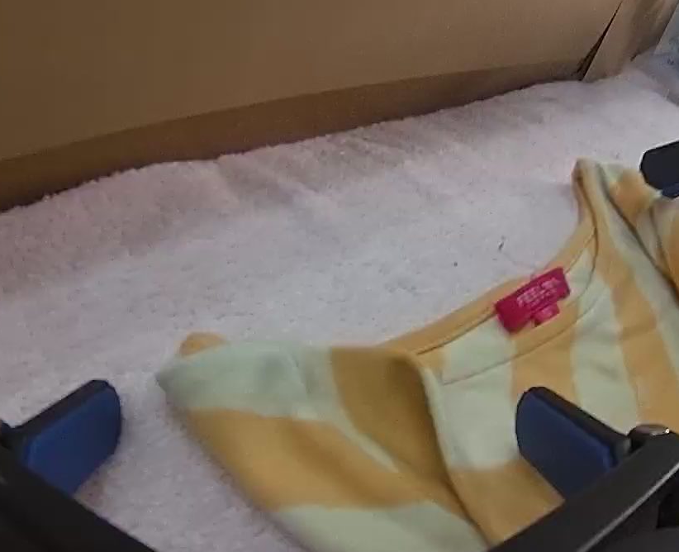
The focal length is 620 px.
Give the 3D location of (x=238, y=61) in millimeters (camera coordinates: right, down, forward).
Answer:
(-36, -76, 209)

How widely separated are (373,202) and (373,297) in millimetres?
55

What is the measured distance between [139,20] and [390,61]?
139 mm

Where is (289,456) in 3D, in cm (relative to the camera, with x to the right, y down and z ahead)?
(-1.1, 4.1, 13.6)

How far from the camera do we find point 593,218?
0.916 feet

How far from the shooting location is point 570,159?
1.095 feet

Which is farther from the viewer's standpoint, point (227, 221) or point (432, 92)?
point (432, 92)

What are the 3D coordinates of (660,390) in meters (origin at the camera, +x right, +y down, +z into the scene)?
(0.115, 0.042, 0.197)

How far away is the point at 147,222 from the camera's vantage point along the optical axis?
19.6 cm

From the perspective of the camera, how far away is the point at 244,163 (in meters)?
0.24

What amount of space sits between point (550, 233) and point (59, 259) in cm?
20.2

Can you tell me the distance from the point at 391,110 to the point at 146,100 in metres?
0.15

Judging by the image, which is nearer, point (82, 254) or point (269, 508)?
point (269, 508)

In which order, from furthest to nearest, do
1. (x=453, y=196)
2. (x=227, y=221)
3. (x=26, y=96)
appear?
(x=453, y=196)
(x=227, y=221)
(x=26, y=96)

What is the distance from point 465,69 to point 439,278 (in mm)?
167

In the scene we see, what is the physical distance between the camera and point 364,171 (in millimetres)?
258

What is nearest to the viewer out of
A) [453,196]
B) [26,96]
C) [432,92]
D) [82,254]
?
[26,96]

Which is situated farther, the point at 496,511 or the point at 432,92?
the point at 432,92

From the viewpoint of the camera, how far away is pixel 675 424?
7.31 inches

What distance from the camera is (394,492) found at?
0.443 feet

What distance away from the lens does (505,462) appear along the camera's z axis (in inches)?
5.86

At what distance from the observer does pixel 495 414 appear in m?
0.17

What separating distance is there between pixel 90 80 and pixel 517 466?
16.3 centimetres
